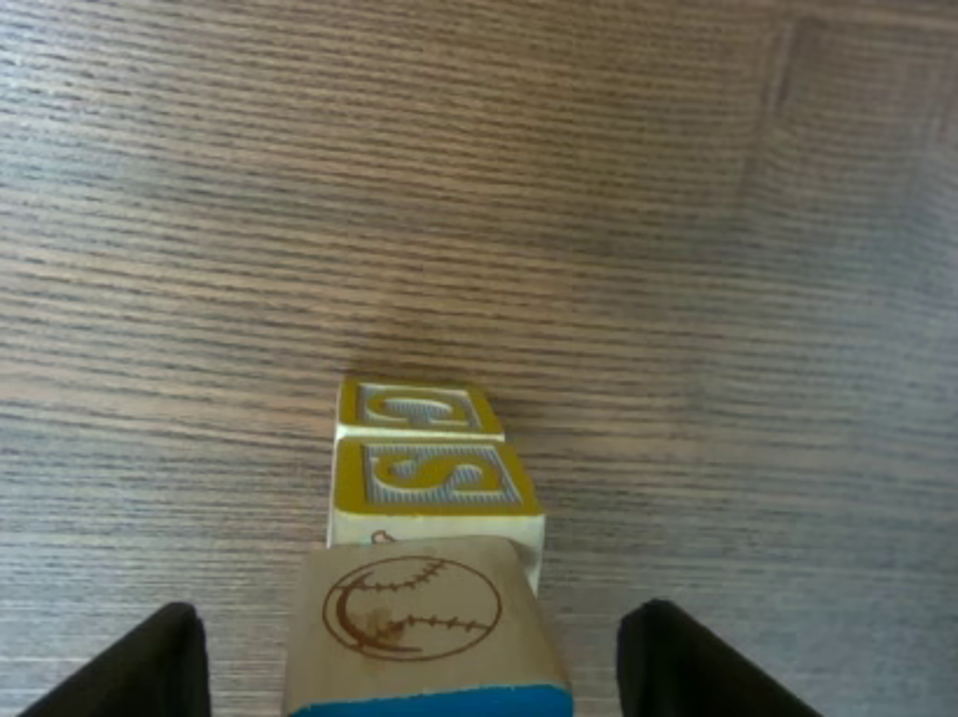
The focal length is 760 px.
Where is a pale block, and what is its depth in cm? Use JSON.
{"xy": [389, 407], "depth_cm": 14.4}
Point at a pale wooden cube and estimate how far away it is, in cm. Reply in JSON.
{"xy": [426, 694], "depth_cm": 7.4}
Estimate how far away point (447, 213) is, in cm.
15.1
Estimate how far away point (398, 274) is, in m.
0.15
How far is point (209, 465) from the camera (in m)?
0.16
